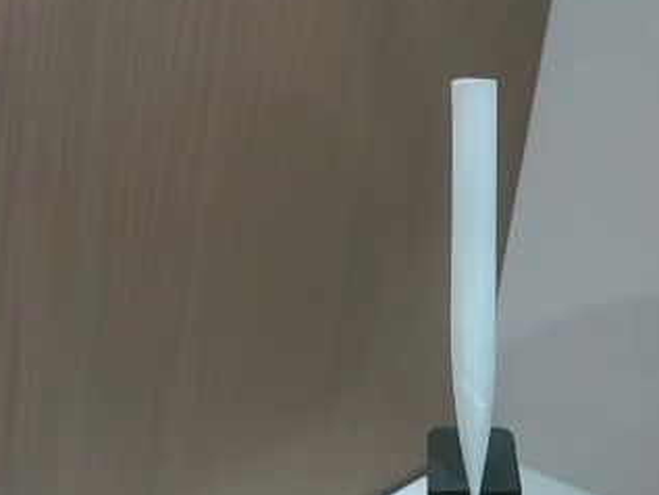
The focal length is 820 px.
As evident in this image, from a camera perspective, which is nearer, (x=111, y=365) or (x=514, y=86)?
(x=111, y=365)

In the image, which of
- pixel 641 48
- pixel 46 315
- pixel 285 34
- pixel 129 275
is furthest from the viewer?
pixel 641 48

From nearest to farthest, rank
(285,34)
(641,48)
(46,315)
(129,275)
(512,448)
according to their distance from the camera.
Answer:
(512,448) < (46,315) < (129,275) < (285,34) < (641,48)

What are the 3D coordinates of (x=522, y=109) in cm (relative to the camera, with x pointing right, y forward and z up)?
(19.7, 81.8, 14.0)

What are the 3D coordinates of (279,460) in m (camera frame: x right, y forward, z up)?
(-0.037, 0.628, -0.162)

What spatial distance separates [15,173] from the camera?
0.406 metres

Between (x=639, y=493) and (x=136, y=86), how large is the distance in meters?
0.651

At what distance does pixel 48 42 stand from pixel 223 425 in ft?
0.911

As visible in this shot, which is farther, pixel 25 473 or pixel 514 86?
pixel 514 86

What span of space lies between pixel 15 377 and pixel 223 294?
0.470ft

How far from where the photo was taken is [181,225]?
1.628 feet

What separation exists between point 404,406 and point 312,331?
186 millimetres

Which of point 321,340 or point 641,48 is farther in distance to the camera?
point 641,48

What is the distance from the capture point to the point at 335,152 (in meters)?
0.595

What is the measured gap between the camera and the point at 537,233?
847mm

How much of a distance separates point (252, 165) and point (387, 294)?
0.697 ft

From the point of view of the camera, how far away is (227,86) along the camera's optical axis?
1.637 feet

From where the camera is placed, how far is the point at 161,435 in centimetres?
52.4

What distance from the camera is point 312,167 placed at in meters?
0.577

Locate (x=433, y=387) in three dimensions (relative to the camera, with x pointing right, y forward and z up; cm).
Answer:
(10.4, 80.4, -13.9)

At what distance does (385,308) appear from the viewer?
0.698 m

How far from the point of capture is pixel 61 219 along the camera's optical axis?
0.432 meters

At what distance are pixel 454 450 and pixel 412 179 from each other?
0.532m
